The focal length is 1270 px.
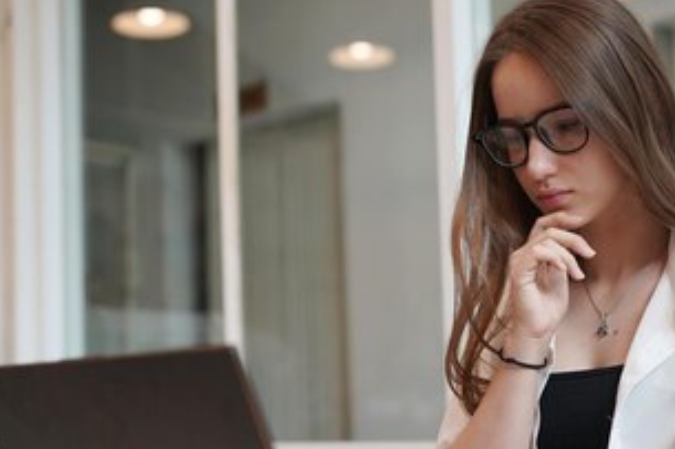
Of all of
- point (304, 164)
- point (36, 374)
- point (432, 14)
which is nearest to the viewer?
point (36, 374)

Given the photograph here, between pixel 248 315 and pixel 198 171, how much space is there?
19.1 inches

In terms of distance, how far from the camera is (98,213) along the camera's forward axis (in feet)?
13.0

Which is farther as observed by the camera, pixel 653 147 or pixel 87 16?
pixel 87 16

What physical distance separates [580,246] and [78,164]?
287cm

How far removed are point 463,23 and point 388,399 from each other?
0.98 meters

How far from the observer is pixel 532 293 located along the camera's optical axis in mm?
1371

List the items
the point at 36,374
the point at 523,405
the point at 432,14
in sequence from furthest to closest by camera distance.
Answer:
the point at 432,14 > the point at 523,405 > the point at 36,374

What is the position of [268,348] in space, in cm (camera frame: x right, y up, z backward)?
(-19, -33, -343)

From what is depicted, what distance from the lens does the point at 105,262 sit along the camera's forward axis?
12.9ft

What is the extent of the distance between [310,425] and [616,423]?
1970 mm

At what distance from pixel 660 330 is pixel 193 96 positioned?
2474 millimetres

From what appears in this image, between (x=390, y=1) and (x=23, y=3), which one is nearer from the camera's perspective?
(x=390, y=1)

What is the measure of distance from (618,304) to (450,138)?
125cm

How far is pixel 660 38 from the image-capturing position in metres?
5.23

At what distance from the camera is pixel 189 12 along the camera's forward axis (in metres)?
3.73

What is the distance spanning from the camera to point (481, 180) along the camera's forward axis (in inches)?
65.6

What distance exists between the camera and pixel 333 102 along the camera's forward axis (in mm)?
3658

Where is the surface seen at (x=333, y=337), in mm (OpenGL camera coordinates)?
(-12, -304, -3420)

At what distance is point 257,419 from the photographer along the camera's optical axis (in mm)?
760

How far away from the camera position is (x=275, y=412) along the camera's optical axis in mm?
3388

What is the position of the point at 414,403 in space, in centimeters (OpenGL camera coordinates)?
(19, -45, -316)

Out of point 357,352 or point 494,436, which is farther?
point 357,352
